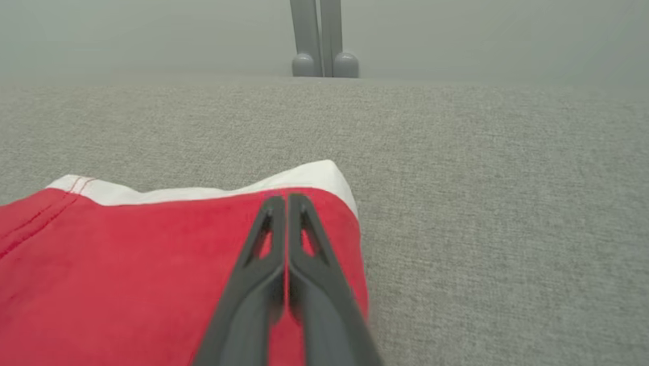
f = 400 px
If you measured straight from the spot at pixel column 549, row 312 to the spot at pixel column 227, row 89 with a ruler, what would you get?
About 26.7cm.
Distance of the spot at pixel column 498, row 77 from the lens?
Somewhere near 60.7cm.
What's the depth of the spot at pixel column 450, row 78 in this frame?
Approximately 62.5cm.
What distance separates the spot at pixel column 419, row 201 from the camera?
About 21.6cm from the camera.
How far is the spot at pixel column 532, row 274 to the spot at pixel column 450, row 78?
About 49.5cm.
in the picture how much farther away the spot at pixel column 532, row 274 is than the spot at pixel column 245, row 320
by 11.4cm
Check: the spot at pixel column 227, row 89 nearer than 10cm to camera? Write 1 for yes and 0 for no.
0
